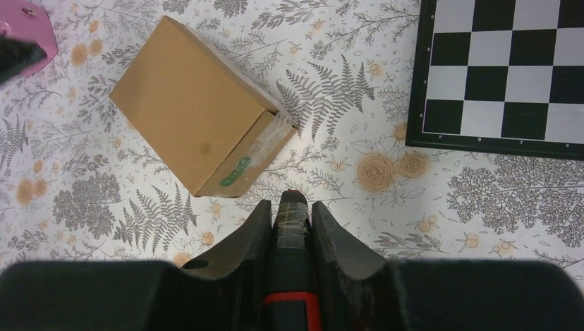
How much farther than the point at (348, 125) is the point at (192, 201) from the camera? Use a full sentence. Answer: Along the viewing axis, the point at (192, 201) lies beyond the point at (348, 125) by 6.4 cm.
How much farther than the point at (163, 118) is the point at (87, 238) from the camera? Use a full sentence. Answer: Along the viewing axis, the point at (87, 238) lies beyond the point at (163, 118) by 15.4 cm.
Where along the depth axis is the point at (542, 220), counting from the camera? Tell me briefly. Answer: The point at (542, 220) sits 29.2 cm from the camera.
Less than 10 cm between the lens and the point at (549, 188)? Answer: No
